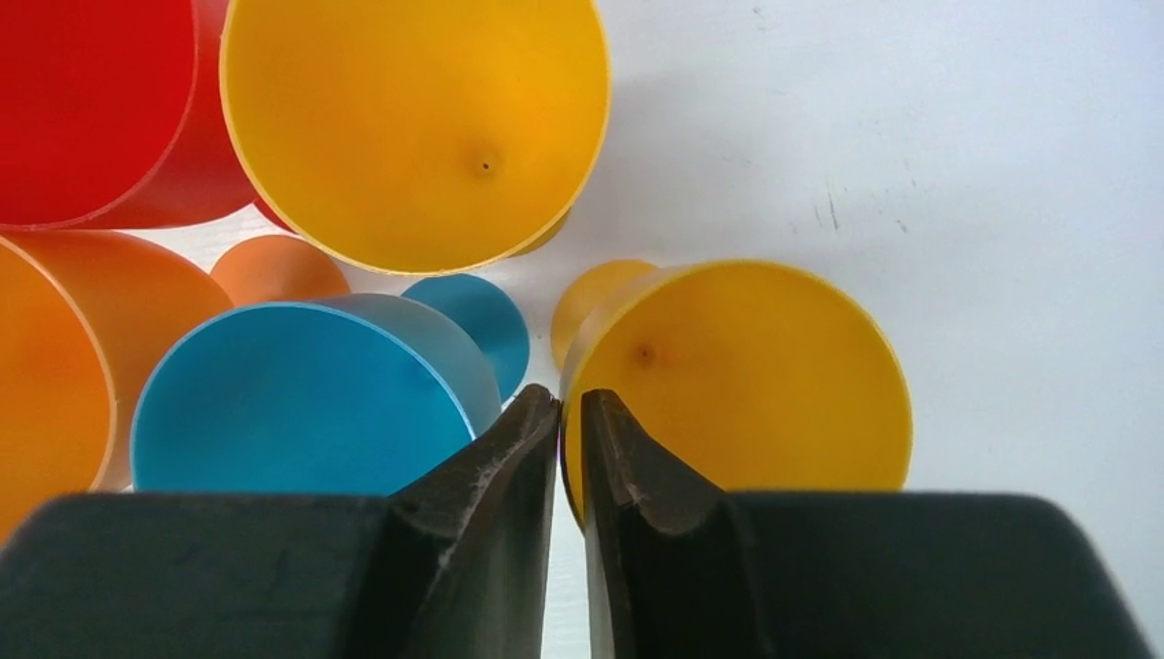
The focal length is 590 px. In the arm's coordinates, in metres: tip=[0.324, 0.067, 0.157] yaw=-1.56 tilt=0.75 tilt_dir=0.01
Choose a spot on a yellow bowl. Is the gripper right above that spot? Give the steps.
Yellow bowl: at (417, 110)
Going straight down, the gripper lands at: (569, 327)
Gap right in the picture ~ -0.049 m
Gap up in the picture ~ 0.083 m
Picture right, in the arm's axes = (cos(yaw), sin(yaw)) = (cos(-1.56), sin(-1.56)) = (0.011, -1.000)
Picture up, in the arm's axes = (-sin(yaw), cos(yaw)) = (1.000, 0.011)
Move = gap right * picture right + gap up * picture up = -0.049 * (0.011, -1.000) + 0.083 * (1.000, 0.011) = (0.082, 0.050) m
Target = tip + move = (0.324, 0.067) + (0.082, 0.050) = (0.406, 0.117) m
Distance to move = sqrt(0.082**2 + 0.050**2) = 0.096 m
Lined up (within 0.02 m)? 0.096 >= 0.02, so no
